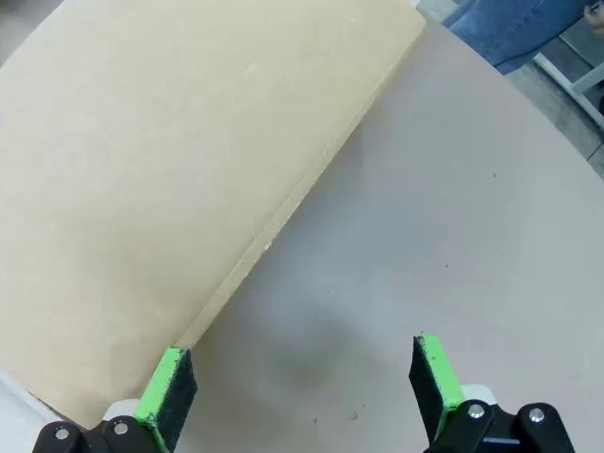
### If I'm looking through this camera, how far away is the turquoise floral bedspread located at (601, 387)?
No turquoise floral bedspread in view, so I can't say.

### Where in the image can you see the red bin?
I don't see a red bin.

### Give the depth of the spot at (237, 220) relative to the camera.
14.9 cm

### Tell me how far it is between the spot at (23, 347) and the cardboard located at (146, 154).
8.3 cm

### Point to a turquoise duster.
I can't spot any turquoise duster.

